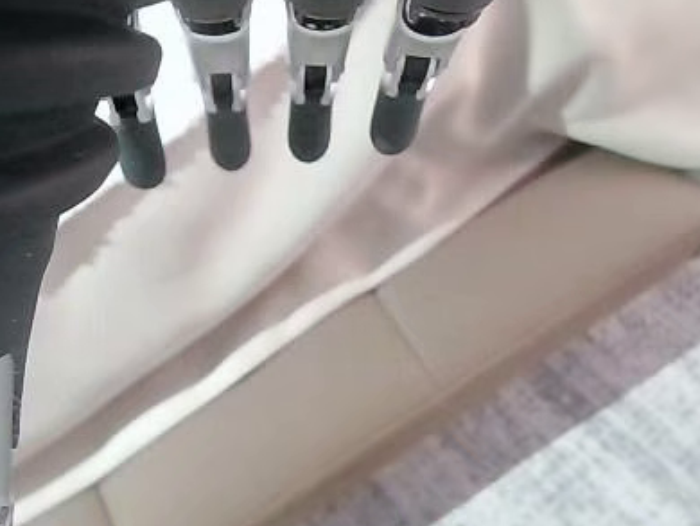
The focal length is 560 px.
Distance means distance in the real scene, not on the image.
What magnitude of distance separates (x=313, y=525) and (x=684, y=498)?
0.320 m

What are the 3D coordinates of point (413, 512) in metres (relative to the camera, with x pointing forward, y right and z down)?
(0.545, 0.056, 0.232)

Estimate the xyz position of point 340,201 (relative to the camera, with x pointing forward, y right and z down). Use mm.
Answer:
(325, -7, -35)

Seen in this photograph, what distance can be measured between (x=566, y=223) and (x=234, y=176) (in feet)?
0.736

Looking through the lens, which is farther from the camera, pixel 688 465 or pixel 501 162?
pixel 688 465

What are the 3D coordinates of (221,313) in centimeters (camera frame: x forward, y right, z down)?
(32.3, -7.6, 3.0)

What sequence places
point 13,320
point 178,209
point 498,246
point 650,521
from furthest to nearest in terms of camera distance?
point 650,521, point 498,246, point 178,209, point 13,320

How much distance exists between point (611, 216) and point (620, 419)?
259 millimetres

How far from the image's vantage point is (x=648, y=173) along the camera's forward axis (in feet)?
1.332

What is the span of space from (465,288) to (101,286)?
0.734 ft

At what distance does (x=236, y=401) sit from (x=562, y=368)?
0.373 m

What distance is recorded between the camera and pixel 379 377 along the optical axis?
0.358 meters

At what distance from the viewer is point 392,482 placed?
1.835 ft

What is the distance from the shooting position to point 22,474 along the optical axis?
0.309 metres

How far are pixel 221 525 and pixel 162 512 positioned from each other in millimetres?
37

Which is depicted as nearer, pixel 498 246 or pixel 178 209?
pixel 178 209

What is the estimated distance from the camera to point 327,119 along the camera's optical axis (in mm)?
163

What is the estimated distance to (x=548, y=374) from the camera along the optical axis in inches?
23.49

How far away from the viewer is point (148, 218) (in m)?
0.266

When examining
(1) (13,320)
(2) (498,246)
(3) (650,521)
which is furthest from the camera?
(3) (650,521)

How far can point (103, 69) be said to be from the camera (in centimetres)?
6.1

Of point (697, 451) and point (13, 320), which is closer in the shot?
point (13, 320)

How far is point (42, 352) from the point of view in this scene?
10.64 inches
